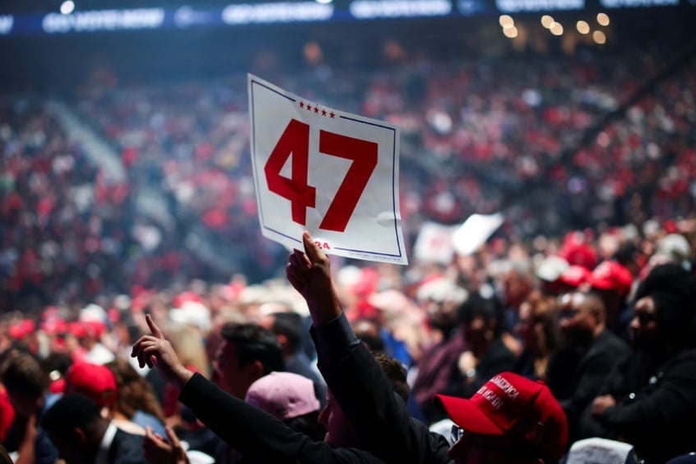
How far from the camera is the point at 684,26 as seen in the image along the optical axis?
3046 cm

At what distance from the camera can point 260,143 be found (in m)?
2.31

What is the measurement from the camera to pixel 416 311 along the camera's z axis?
8.85 metres

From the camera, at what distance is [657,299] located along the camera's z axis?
11.8 feet

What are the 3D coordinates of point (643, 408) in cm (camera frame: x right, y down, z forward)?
(115, 68, 330)

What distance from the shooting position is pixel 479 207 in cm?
1873

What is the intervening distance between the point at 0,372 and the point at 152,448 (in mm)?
2369

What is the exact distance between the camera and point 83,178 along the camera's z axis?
21.9 m

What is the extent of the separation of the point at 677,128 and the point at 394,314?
46.5ft

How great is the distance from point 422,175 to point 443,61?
373 inches

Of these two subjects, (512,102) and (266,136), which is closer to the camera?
(266,136)

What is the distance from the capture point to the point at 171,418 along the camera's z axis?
16.6ft

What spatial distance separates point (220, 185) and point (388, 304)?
14.5 metres

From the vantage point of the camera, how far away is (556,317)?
501 cm

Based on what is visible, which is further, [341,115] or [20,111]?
[20,111]

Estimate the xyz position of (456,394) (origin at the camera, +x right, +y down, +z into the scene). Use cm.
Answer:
(66, 98, 514)

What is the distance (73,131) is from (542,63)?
1539 centimetres

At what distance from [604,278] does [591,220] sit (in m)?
10.0

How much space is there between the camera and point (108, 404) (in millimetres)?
3712

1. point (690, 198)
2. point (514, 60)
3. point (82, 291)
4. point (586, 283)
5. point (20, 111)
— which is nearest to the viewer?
point (586, 283)

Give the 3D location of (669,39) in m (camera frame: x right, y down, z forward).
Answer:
(11.56, -6.92, 30.34)

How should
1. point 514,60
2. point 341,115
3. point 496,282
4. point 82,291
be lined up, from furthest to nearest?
point 514,60 > point 82,291 > point 496,282 > point 341,115
